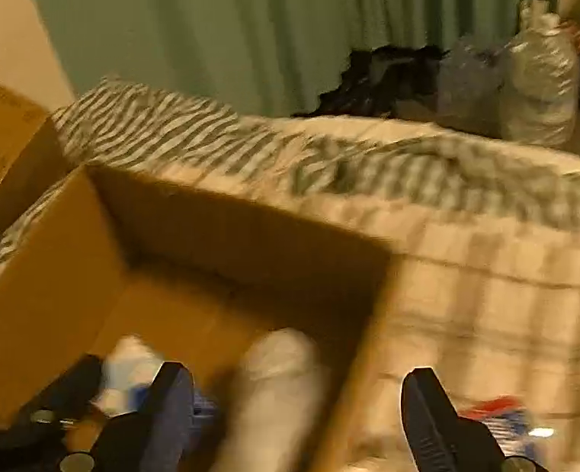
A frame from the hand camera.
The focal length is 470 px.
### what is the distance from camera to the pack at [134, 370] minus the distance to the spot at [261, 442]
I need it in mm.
approximately 83 millimetres

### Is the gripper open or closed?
Open

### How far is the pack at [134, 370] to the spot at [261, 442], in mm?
approximately 123 millimetres

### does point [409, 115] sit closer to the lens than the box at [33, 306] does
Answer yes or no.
no

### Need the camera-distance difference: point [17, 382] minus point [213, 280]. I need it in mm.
approximately -79 millimetres

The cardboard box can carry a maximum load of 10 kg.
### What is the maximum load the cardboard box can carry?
10 kg

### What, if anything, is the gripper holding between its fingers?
Nothing clearly visible

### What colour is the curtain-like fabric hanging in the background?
The hanging fabric is green.

